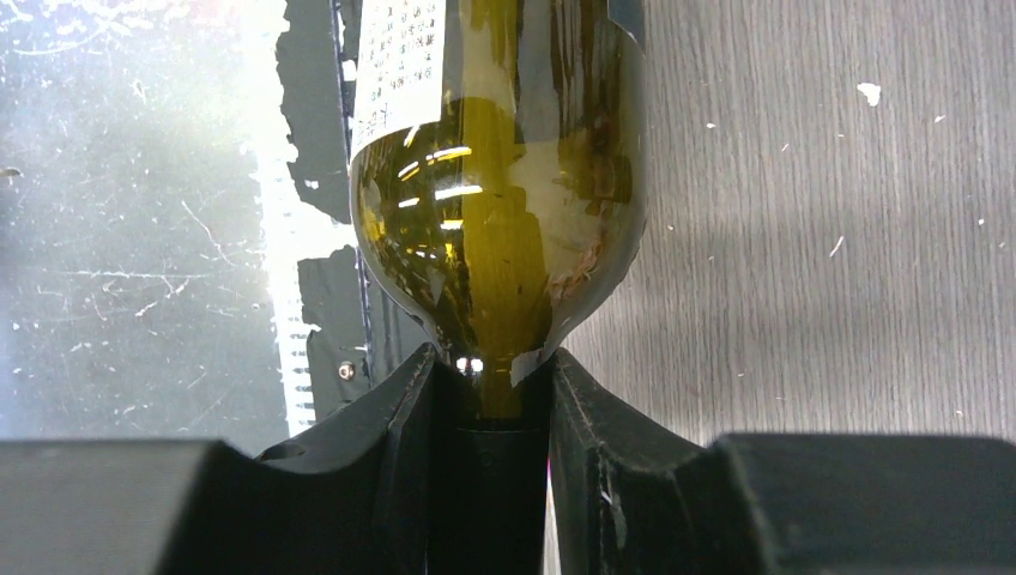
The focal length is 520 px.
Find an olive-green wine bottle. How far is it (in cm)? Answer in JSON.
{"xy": [499, 194], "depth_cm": 10.2}
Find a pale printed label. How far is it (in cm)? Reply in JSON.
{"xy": [400, 62], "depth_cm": 10.7}
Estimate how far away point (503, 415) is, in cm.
11.5
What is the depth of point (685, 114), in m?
0.241
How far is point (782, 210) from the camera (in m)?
0.231
